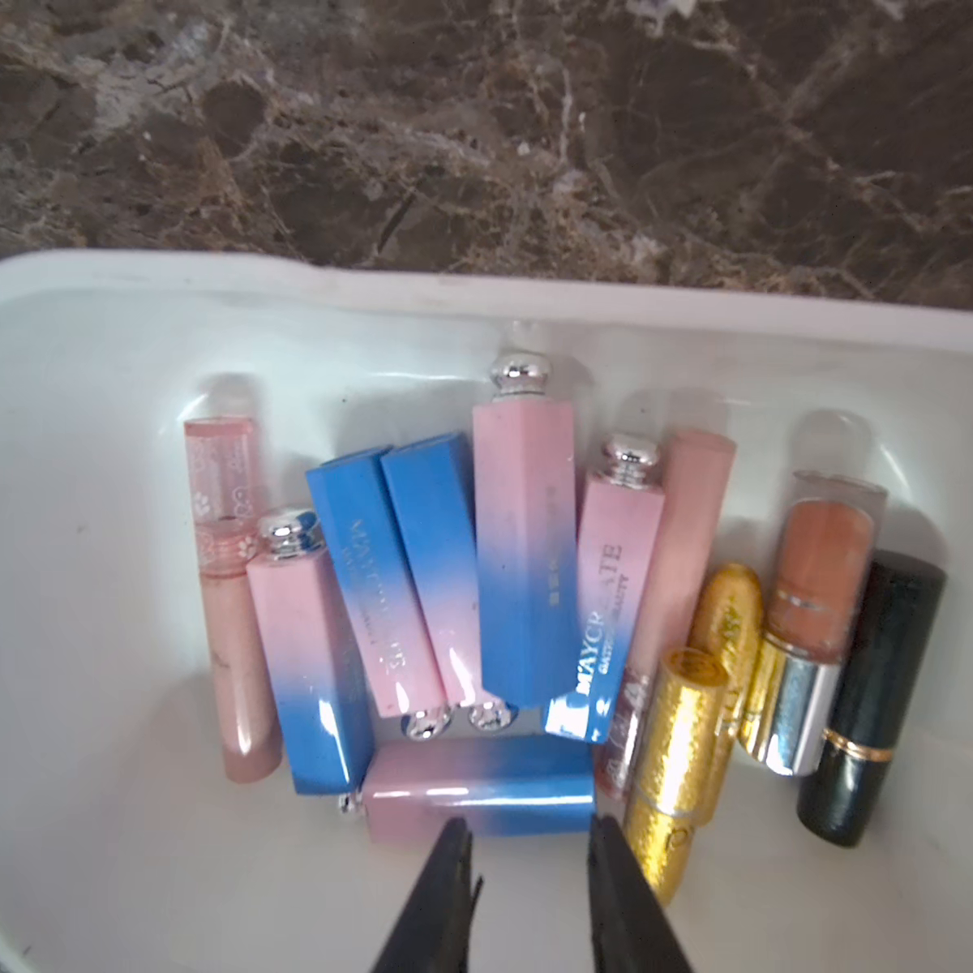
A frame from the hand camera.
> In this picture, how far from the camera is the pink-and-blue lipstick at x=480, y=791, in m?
The pink-and-blue lipstick at x=480, y=791 sits about 0.158 meters away.
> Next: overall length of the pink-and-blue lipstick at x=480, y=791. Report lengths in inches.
around 2.7 inches
